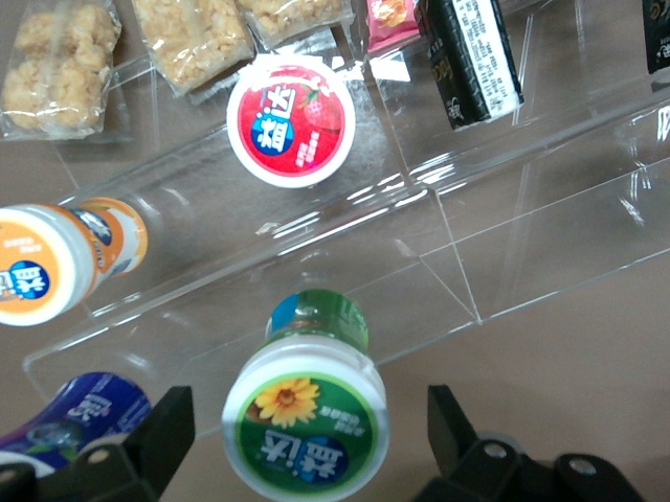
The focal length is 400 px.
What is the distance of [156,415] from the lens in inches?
4.64

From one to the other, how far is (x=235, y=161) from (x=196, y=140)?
3.6 centimetres

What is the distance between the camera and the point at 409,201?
201 mm

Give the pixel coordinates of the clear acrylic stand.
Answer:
(501, 210)

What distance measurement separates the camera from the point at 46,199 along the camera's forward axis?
1.117 feet

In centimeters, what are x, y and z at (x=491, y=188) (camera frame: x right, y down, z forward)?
(12.9, -5.4, 34.3)

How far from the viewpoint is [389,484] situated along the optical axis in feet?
1.304

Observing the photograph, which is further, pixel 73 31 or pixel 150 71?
pixel 150 71

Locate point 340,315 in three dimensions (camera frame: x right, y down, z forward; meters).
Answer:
(0.000, 0.027, 0.174)

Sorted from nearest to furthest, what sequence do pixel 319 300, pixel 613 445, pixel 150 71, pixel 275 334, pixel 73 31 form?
1. pixel 275 334
2. pixel 319 300
3. pixel 73 31
4. pixel 150 71
5. pixel 613 445

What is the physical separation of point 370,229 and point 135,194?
234mm

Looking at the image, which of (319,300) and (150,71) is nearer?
(319,300)

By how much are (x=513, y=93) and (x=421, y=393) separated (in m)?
0.281

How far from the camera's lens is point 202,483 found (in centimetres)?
39.5

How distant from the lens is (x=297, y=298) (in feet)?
0.632

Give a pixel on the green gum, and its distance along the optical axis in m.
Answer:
(307, 434), 0.127 m

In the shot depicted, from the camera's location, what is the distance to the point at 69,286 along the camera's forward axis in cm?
18.1

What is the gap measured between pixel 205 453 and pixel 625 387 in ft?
1.339

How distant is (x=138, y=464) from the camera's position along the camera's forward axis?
104 millimetres
